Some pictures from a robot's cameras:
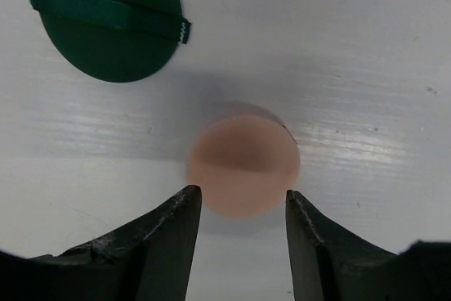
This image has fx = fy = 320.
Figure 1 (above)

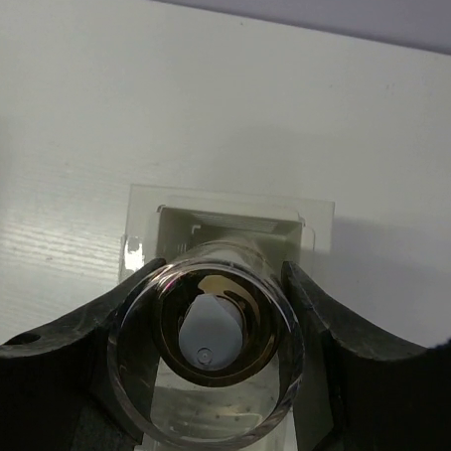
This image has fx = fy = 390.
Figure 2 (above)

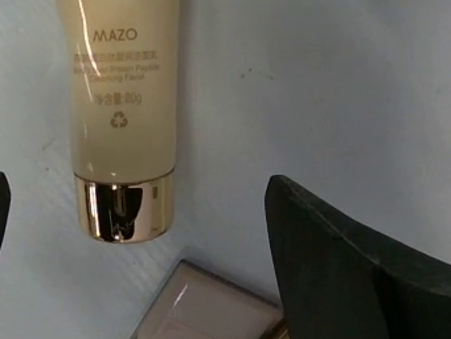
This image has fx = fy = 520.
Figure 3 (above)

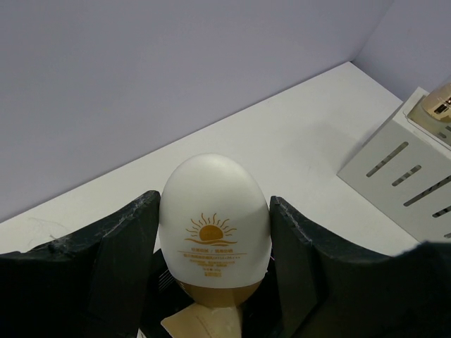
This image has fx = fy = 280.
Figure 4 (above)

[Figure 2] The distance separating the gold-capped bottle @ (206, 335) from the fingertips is 2 inches.
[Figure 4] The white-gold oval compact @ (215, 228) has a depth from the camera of 5 inches.
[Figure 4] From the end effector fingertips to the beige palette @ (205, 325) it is 3 inches.
